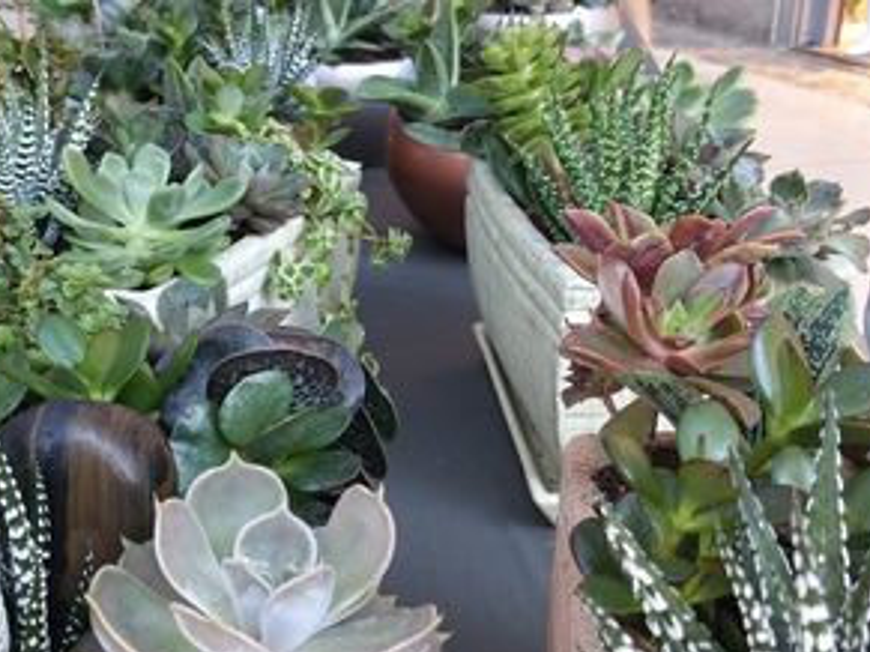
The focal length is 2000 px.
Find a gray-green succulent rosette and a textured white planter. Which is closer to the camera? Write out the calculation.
Gray-green succulent rosette: pixel (258, 641), depth ≈ 59.5 cm
Textured white planter: pixel (527, 327), depth ≈ 85.0 cm
Depths: 59.5 < 85.0
Closer to the camera: gray-green succulent rosette
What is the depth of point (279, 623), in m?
0.593
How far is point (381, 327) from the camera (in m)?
1.085
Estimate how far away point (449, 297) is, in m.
1.119
